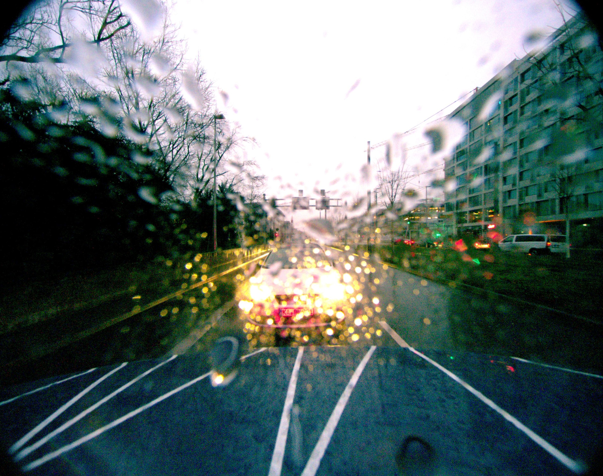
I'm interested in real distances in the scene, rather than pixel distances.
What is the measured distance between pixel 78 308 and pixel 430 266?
12812 mm

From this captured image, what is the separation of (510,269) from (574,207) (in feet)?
116

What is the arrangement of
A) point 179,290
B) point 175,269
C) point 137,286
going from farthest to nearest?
1. point 175,269
2. point 179,290
3. point 137,286

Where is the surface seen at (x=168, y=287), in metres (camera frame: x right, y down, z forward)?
(-4.46, 1.58, 7.05)

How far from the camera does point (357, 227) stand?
2385 cm

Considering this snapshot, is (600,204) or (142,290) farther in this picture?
(600,204)

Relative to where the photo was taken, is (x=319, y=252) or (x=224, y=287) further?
(x=224, y=287)

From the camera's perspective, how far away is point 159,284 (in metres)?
6.80

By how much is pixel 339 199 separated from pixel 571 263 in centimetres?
2101

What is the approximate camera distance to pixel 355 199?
23.6 m

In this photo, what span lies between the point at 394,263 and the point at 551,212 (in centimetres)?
3967

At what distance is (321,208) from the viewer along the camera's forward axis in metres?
29.0

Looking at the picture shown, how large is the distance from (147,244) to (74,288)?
402 centimetres

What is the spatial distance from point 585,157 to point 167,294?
4915 cm

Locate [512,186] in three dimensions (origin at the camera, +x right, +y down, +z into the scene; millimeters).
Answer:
(37862, -9598, 38132)

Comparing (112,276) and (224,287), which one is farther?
(224,287)

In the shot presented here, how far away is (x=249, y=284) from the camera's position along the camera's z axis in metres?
7.91

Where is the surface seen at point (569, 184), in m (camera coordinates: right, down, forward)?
(17.60, -3.69, 13.99)

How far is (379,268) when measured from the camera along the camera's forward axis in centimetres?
1087

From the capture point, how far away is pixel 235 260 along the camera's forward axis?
47.1 ft

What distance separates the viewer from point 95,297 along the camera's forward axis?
470 centimetres

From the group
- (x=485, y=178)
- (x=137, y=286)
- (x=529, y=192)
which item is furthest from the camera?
(x=485, y=178)

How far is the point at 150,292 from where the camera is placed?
20.9 feet
